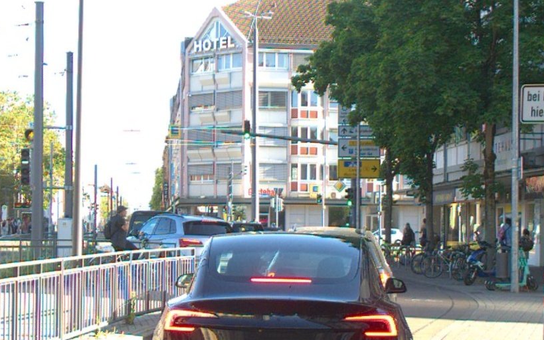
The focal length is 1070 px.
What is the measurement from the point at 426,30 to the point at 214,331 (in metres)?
22.7

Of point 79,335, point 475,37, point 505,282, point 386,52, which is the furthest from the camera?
point 386,52

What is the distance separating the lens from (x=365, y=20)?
34.6 m

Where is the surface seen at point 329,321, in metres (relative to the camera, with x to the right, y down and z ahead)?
(0.37, 0.92, 6.84)

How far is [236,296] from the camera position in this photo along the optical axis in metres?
6.95

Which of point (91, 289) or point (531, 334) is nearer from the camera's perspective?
point (91, 289)

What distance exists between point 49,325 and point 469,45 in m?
21.1

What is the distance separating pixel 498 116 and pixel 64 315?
1850 centimetres

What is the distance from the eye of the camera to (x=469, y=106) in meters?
28.4

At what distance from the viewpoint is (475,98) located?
2804cm

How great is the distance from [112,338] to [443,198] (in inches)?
1368

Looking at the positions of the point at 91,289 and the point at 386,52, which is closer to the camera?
the point at 91,289

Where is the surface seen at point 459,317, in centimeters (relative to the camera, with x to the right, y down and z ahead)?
(308, 232, 1777)

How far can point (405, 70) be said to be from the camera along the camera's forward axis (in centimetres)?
2812

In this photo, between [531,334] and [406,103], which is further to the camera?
[406,103]

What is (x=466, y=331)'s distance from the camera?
15.5 metres

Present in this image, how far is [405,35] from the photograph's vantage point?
29.5 m

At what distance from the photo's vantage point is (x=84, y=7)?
1292cm

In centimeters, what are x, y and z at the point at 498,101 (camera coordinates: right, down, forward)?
(578, -165, 2792)

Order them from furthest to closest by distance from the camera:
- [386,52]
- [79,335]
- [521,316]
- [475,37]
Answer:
[386,52] → [475,37] → [521,316] → [79,335]

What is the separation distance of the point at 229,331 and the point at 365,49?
28.9 m

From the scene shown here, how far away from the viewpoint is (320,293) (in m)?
6.88

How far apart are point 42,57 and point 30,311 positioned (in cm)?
1622
